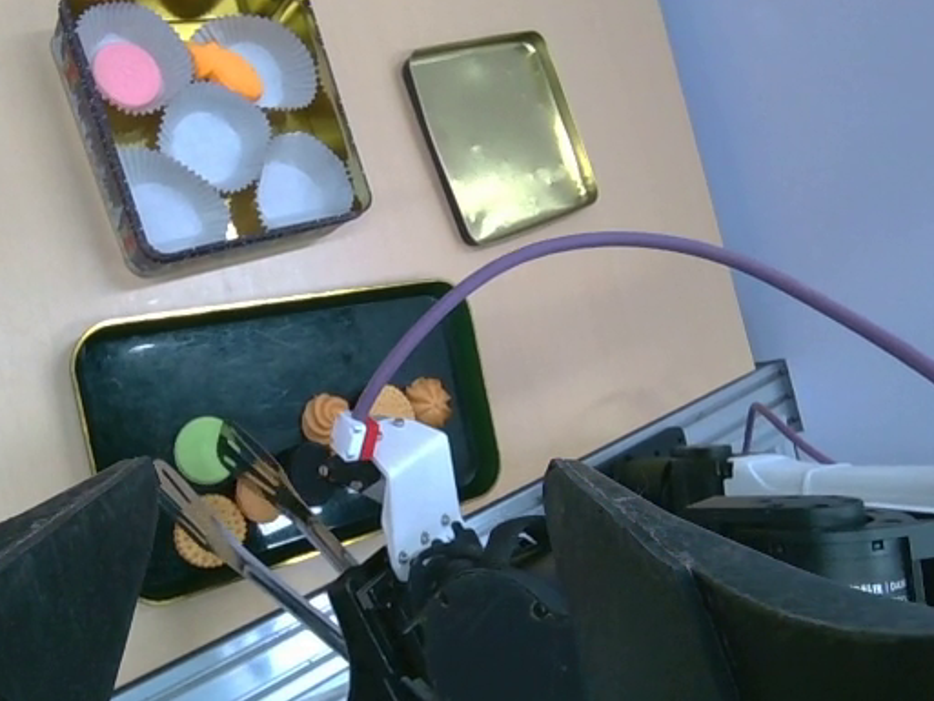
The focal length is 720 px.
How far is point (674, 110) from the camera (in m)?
0.80
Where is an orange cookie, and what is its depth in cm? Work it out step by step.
Position in the image: (224, 68)
Endpoints: (190, 52), (261, 84)
Span in pixels = √((261 − 190)² + (84 − 52)²) = 78 px
Actual span ≈ 5.2 cm
Distance = focal length × actual span ÷ span in pixels = 720 × 5.2 ÷ 78 = 48.0 cm
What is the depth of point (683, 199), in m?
0.79
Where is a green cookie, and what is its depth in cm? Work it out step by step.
Position in the image: (204, 445)
Endpoints: (195, 420), (204, 484)
Span in pixels = √((204 − 195)² + (484 − 420)²) = 65 px
Actual span ≈ 4.4 cm
Distance = focal length × actual span ÷ span in pixels = 720 × 4.4 ÷ 65 = 48.7 cm
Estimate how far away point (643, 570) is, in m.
0.10
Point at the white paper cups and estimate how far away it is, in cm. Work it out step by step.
Position in the image: (213, 130)
Endpoints: (172, 104), (261, 164)
Span in pixels = √((261 − 172)² + (164 − 104)²) = 107 px
Actual span ≈ 6.9 cm
Distance = focal length × actual span ÷ span in pixels = 720 × 6.9 ÷ 107 = 46.4 cm
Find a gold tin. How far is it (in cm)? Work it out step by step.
Position in the image: (337, 121)
Endpoints: (84, 145), (329, 68)
Span in pixels = √((329 − 84)² + (145 − 68)²) = 257 px
Actual span ≈ 18.2 cm
Distance = focal length × actual span ÷ span in pixels = 720 × 18.2 ÷ 257 = 51.0 cm
